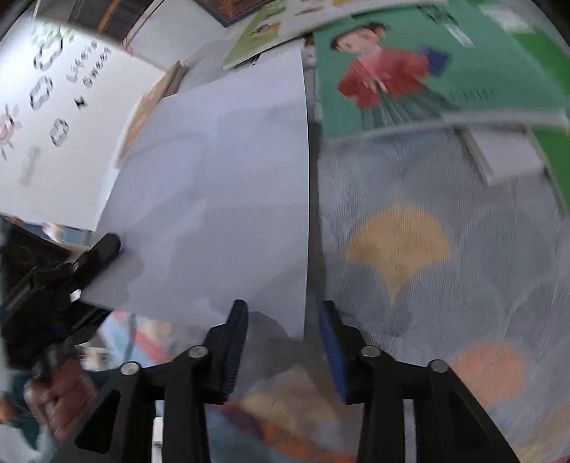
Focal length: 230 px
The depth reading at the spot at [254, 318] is 15.2 centimetres.
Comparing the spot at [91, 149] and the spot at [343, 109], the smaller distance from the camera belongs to the spot at [343, 109].
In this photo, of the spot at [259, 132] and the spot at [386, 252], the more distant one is the spot at [259, 132].
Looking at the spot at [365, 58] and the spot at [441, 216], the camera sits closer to the spot at [441, 216].
